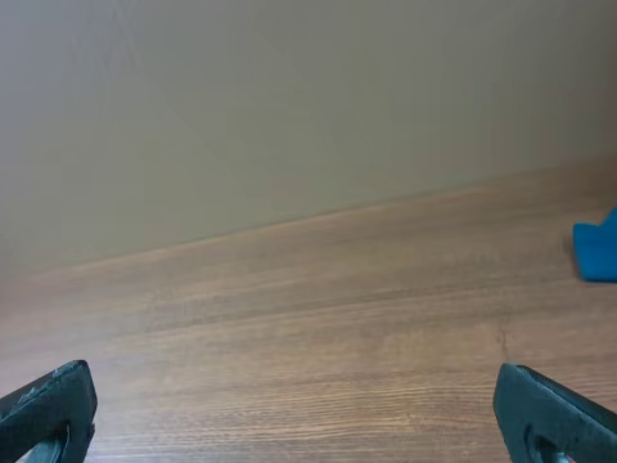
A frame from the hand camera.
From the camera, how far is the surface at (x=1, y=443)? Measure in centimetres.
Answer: 6 cm
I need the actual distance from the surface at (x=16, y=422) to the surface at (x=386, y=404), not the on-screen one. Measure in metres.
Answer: 0.28 m
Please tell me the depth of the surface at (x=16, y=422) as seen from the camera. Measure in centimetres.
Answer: 7 cm
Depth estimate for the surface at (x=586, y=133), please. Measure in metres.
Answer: 0.52 m
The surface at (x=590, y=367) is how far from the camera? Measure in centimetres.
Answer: 29 cm
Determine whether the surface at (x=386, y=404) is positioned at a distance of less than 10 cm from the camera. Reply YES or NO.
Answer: NO
